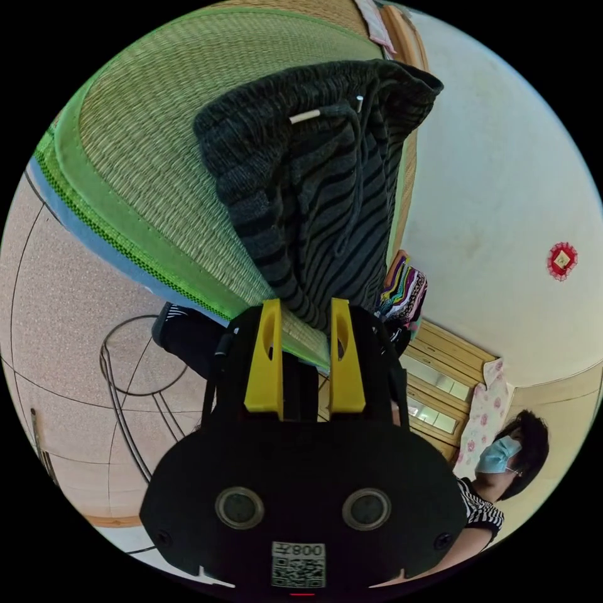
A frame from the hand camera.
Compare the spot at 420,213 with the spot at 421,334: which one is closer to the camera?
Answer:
The spot at 420,213.
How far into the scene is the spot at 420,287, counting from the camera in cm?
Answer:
102.7 cm.
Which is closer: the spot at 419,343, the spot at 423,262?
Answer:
The spot at 423,262.
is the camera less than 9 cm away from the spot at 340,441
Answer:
Yes.
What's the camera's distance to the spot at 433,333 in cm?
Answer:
161.4 cm.
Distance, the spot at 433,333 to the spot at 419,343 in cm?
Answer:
19.9 cm.
